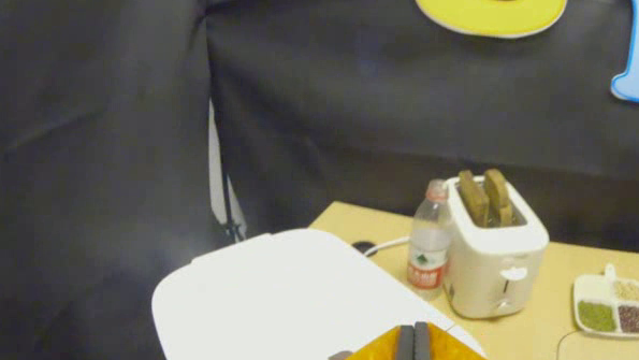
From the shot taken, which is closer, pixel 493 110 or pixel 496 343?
pixel 496 343

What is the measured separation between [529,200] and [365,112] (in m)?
0.43

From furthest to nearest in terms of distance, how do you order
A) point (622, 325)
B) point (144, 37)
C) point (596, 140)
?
point (144, 37) > point (596, 140) > point (622, 325)

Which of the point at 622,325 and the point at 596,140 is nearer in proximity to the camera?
the point at 622,325

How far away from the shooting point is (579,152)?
0.54 metres

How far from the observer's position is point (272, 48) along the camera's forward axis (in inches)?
29.56

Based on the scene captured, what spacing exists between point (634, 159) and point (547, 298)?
15.04 inches

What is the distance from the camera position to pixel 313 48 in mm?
708

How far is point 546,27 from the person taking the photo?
468 millimetres

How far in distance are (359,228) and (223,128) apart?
1.598 feet

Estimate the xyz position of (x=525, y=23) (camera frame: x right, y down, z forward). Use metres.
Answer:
(0.358, -0.338, 0.484)

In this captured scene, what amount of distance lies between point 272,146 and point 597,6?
835 mm

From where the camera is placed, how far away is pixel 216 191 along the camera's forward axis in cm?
99.0

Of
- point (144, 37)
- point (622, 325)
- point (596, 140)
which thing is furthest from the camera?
point (144, 37)

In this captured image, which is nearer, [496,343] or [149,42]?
[496,343]

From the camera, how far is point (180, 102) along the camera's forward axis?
0.78 meters

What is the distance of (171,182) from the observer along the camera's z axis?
810 mm

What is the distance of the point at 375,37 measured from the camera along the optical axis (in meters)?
0.64

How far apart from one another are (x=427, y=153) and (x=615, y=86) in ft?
1.43

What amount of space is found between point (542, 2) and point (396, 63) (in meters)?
0.33

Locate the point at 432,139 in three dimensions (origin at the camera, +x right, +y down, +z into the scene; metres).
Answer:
(0.236, -0.099, 0.689)

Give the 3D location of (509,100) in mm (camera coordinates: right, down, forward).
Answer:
(362, -181, 574)

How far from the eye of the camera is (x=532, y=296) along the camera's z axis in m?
0.51
